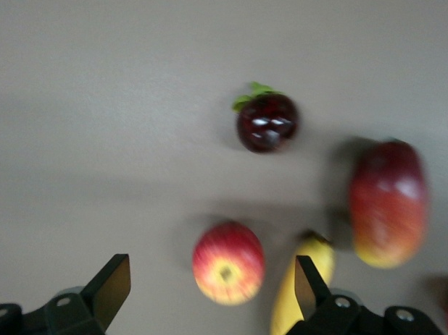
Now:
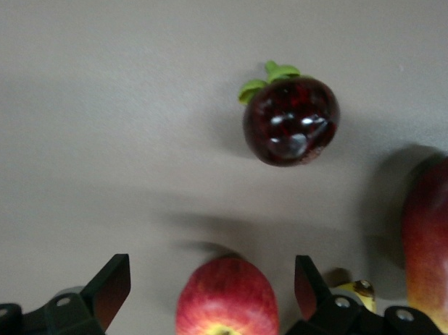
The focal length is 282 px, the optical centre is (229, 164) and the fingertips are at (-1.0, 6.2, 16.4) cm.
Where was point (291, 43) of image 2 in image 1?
[268, 69]
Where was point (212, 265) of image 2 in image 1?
[216, 226]
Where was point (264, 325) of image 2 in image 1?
[254, 263]
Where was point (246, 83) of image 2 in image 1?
[238, 97]
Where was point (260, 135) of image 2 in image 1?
[247, 133]
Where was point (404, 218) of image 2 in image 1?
[349, 188]
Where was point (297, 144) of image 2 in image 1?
[272, 138]
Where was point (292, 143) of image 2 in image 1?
[269, 138]
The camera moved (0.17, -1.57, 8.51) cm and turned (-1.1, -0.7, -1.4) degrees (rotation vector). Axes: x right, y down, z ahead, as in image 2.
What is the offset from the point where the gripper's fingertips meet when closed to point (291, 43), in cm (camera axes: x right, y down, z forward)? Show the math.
Match in image 1: (268, 69)
Lens distortion: small
Without the rotation = (268, 69) rotated by (1.1, 0.7, 1.4) degrees = (274, 64)
Disparity in y = 64 - 43 = 21 px
Pixels from centre = 64 - 164 = -100 px
Depth = (focal length * move down - pixels from centre * move ahead) / disparity = (282 * (-1.57) - (-100) * 8.51) / 21 = (-442.74 - (-851)) / 21 = 408.26 / 21 = 19.4 cm
Right of the camera = (x - centre x) * depth / focal length = (291 - 229) * 19.4 / 282 = 4.3 cm
Down from the camera = (y - centre y) * depth / focal length = (43 - 164) * 19.4 / 282 = -8.3 cm
Offset = (right, down, depth) - fingertips = (4.3, -8.3, 19.4) - (-1.0, 6.2, 16.4) = (5.3, -14.5, 3.0) cm
Is that point where the fingertips would close? no
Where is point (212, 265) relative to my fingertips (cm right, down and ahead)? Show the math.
Match in image 1: (216, 226)
Lens distortion: small
Without the rotation = (216, 226) rotated by (1.1, 0.7, 1.4) degrees = (218, 220)
Disparity in y = 220 - 265 = -45 px
Pixels from centre = 220 - 164 = 56 px
Depth = (focal length * move down - pixels from centre * move ahead) / disparity = (282 * (-1.57) - 56 * 8.51) / (-45) = (-442.74 - 476.56) / (-45) = -919.3 / (-45) = 20.4 cm
Right of the camera = (x - centre x) * depth / focal length = (212 - 229) * 20.4 / 282 = -1.2 cm
Down from the camera = (y - centre y) * depth / focal length = (265 - 164) * 20.4 / 282 = 7.3 cm
Offset = (right, down, depth) - fingertips = (-1.2, 7.3, 20.4) - (-1.0, 6.2, 16.4) = (-0.2, 1.1, 4.0) cm
Is that point where the fingertips would close? no
